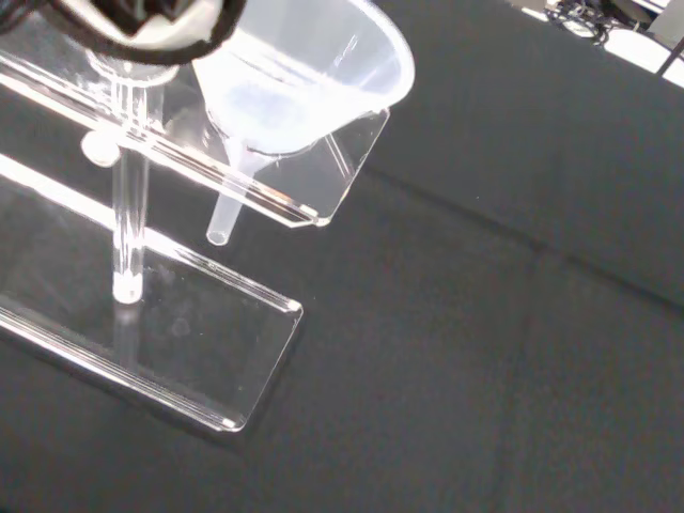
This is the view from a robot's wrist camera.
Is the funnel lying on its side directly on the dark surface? No, it's held in the clear stand.
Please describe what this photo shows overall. A clear plastic stand with an upper and a lower level sits on a dark surface, holding a translucent white funnel and a clear tube. Part of a dark and white object, likely the gripper, shows at the top left. Some dark cables lie in the top right corner, and much of the dark surface is empty.
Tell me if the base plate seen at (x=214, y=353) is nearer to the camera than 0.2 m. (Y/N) N
